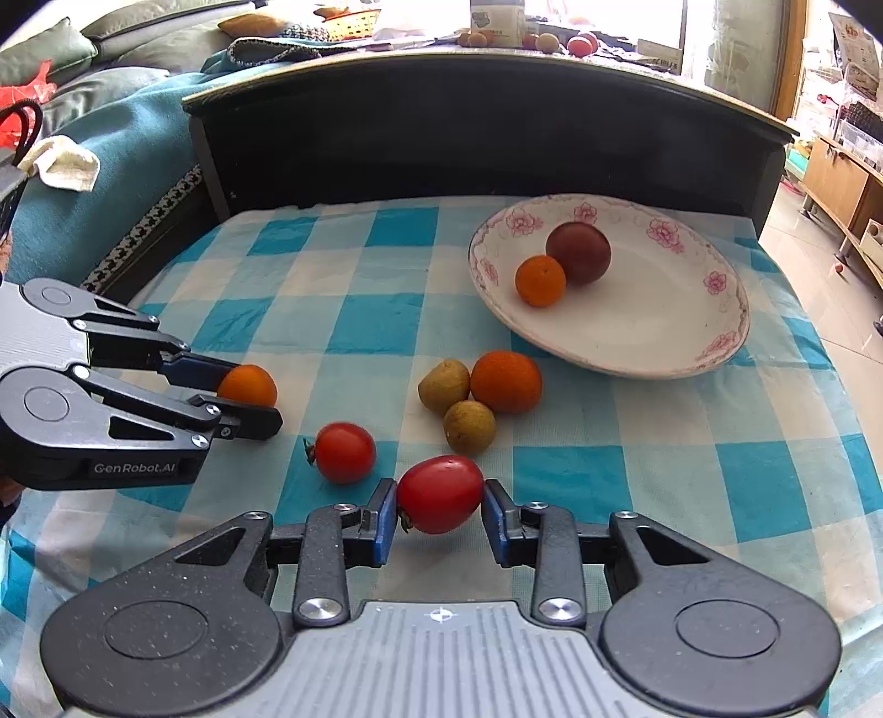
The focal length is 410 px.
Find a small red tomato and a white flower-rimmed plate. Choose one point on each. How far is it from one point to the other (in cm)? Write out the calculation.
Small red tomato: pixel (440, 492), depth ≈ 13.1 cm
White flower-rimmed plate: pixel (669, 312), depth ≈ 22.8 cm
Gap across the image ≈ 16.7 cm
Depth gap = 22.8 − 13.1 = 9.7 cm
Straight-line distance = √(gap across the image² + depth gap²) = √(16.7² + 9.7²) = 19.3 cm
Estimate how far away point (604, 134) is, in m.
0.277
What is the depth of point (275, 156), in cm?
37.3
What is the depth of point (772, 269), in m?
0.261
